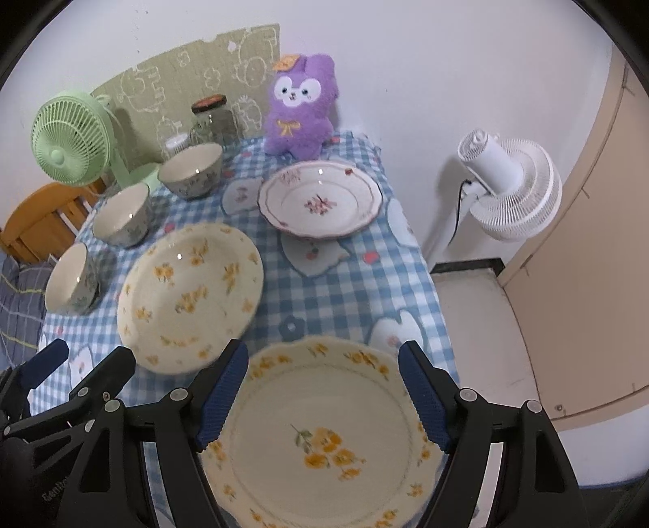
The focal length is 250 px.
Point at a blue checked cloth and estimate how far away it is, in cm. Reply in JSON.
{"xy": [375, 294], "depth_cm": 28.7}
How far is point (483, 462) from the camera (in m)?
0.042
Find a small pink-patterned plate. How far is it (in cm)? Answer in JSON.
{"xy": [319, 200], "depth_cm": 36.8}
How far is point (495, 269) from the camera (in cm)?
114.1
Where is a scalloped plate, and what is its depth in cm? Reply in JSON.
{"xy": [323, 442], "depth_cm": 19.2}
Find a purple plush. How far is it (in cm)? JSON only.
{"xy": [298, 125], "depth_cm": 38.8}
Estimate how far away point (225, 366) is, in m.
0.089
